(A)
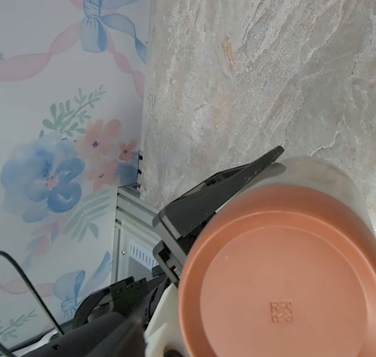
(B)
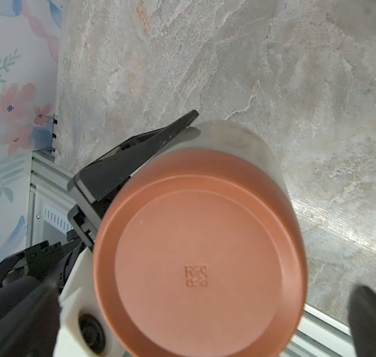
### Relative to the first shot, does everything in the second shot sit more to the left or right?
left

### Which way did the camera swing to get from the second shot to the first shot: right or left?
left

